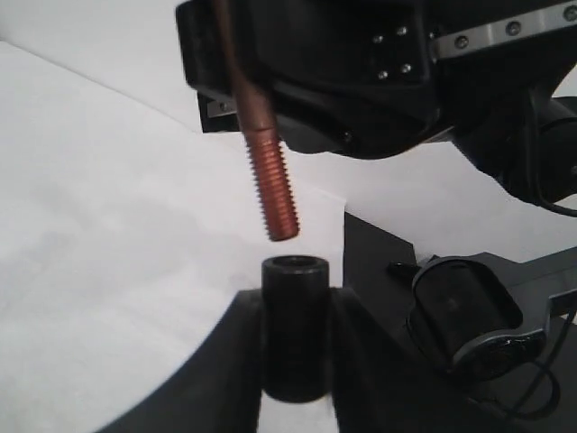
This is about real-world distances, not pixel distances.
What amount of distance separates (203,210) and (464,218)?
1.306ft

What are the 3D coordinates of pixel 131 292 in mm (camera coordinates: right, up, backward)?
(-149, -90, -421)

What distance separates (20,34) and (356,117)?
685 millimetres

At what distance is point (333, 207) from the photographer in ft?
2.315

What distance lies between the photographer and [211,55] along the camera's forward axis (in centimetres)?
12.6

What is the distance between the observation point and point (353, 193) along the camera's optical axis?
0.700 m

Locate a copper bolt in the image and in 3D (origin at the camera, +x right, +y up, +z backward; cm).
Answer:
(269, 161), at (-0.6, 1.0, -12.4)

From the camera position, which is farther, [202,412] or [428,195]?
[428,195]

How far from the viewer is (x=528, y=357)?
14.35 inches

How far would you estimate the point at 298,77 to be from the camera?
0.403 feet

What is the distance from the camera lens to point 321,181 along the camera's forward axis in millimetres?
699

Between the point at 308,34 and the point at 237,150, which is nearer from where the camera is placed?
the point at 308,34

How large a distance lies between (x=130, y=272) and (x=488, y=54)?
1.257 ft

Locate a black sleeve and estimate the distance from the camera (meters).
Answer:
(295, 360), 0.106 meters

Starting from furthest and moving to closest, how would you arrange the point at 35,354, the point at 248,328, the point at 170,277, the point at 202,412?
the point at 170,277 → the point at 35,354 → the point at 248,328 → the point at 202,412

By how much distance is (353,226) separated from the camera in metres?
0.695

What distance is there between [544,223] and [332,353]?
0.667 meters

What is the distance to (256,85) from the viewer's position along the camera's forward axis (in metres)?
0.122

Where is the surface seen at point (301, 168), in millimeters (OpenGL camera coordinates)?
(19, 45, -692)
